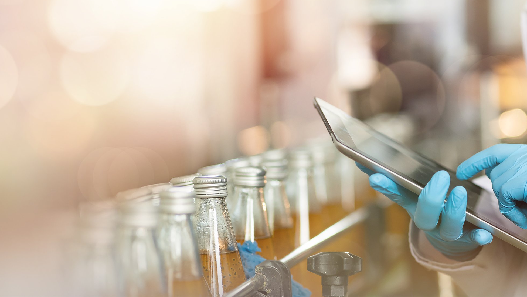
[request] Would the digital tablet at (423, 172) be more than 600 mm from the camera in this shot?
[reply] no
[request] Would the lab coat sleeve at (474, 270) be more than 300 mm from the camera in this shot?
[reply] yes
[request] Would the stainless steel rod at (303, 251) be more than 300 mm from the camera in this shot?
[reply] yes
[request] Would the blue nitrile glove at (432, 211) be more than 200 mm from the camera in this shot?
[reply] yes
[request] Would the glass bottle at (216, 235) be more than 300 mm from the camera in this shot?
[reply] yes
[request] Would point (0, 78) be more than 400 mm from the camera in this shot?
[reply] yes
